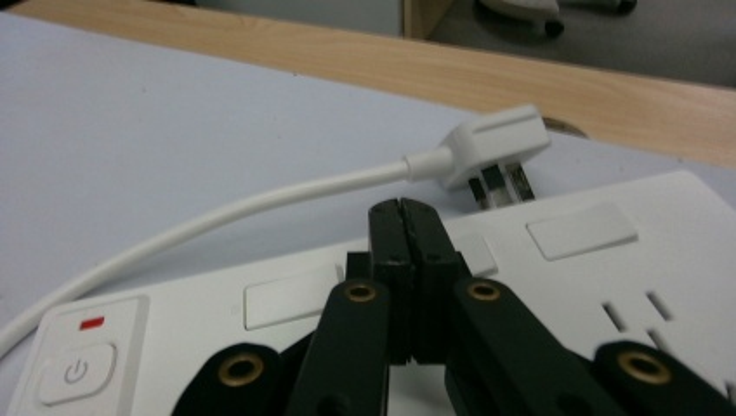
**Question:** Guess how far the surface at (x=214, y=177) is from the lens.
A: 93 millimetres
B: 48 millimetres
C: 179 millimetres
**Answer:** C

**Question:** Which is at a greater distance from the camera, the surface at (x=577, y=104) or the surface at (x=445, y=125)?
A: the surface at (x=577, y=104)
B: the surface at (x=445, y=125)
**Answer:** A

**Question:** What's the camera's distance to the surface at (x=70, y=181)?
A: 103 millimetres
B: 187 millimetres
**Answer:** B

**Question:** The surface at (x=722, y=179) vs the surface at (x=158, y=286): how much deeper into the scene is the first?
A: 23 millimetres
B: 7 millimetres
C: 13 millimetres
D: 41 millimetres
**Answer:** D

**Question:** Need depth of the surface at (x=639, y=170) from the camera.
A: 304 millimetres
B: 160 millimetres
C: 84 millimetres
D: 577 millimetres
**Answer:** B

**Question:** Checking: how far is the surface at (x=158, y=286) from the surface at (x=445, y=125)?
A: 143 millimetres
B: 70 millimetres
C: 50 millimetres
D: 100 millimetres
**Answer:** A

